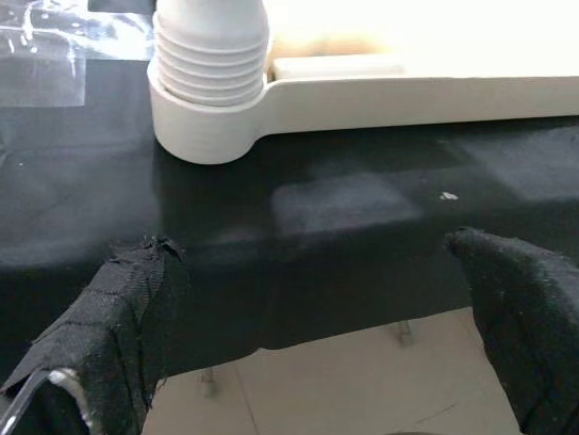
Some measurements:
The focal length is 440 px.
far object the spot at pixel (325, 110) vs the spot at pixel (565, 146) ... The spot at pixel (565, 146)
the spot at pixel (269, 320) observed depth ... 10.2 in
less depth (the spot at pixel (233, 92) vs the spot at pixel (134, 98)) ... The spot at pixel (233, 92)
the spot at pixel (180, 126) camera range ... 8.5 in
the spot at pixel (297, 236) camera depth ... 8.9 in
